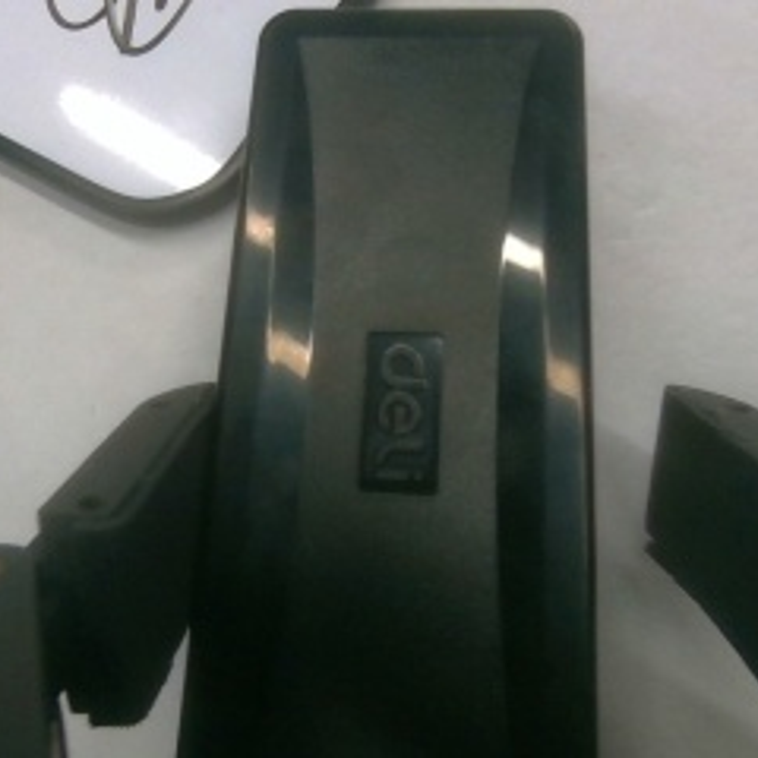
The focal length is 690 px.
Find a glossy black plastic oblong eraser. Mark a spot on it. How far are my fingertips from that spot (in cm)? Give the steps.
Where the fingertips would meet: at (429, 418), depth ~ 11.2 cm
Glossy black plastic oblong eraser: at (393, 623), depth ~ 8.4 cm
Forward = object depth - fingertip depth = 8.4 - 11.2 = -2.8 cm
Right of the fingertips ~ -0.7 cm
Down from the fingertips ~ 2.3 cm
Total distance = sqrt(forward**2 + right**2 + down**2) = sqrt((-2.8)**2 + (-0.7)**2 + 2.3**2) = 3.7 cm
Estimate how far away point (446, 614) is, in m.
0.084
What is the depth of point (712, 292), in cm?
12.4
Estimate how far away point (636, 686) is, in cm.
11.0
